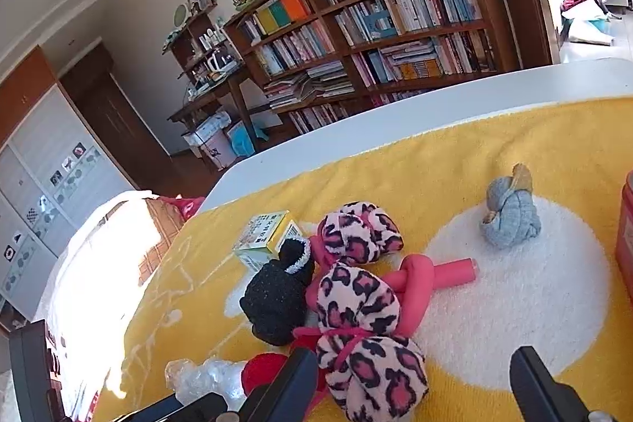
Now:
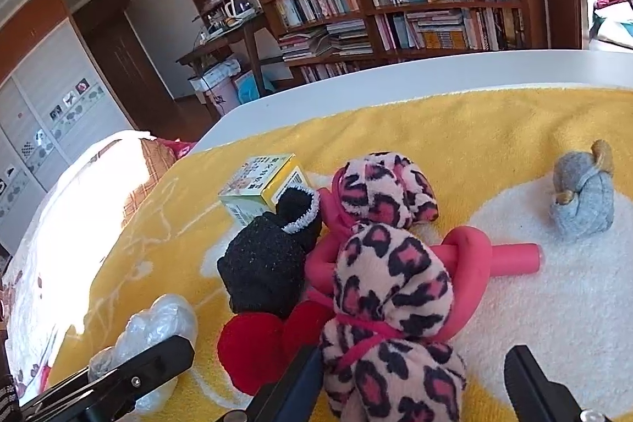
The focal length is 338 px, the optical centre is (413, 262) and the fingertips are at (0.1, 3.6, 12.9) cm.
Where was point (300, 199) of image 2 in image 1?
[295, 247]
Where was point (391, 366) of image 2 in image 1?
[372, 350]
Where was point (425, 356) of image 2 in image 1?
[392, 342]
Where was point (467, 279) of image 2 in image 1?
[414, 294]
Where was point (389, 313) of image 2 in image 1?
[361, 320]
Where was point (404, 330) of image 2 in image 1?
[374, 330]
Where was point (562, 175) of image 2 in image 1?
[489, 199]
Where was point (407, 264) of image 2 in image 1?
[365, 287]
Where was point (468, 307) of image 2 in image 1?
[418, 313]
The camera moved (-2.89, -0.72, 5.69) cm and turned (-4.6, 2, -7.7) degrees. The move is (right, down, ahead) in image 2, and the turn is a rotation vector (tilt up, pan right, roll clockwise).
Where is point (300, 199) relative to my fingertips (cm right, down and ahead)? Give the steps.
Match in image 1: (295, 247)
Lens distortion: too large to triangulate
Depth by eye ≈ 18.1 cm
Right of the camera ≈ -6.4 cm
Down from the camera ≈ -3.6 cm
From the fingertips = (right, down, depth) - fingertips = (-6.4, -3.6, 18.1) - (0.1, 3.6, 12.9) = (-6.5, -7.2, 5.2) cm
Between the fingers? no
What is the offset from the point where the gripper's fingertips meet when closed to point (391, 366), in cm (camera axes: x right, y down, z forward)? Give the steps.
Match in image 1: (372, 350)
Lens distortion: small
Without the rotation = (372, 350) rotated by (4.6, -2, 7.7) degrees = (351, 315)
Disparity in y = 315 - 366 = -51 px
Pixels from centre = 315 - 262 = 53 px
Depth = (focal length * move down - pixels from centre * move ahead) / disparity = (338 * (-0.72) - 53 * 5.69) / (-51) = (-243.36 - 301.57) / (-51) = -544.93 / (-51) = 10.7 cm
Right of the camera = (x - centre x) * depth / focal length = (391 - 413) * 10.7 / 338 = -0.7 cm
Down from the camera = (y - centre y) * depth / focal length = (366 - 262) * 10.7 / 338 = 3.3 cm
From the fingertips = (right, down, depth) - fingertips = (-0.7, 3.3, 10.7) - (0.1, 3.6, 12.9) = (-0.8, -0.3, -2.2) cm
Between the fingers? yes
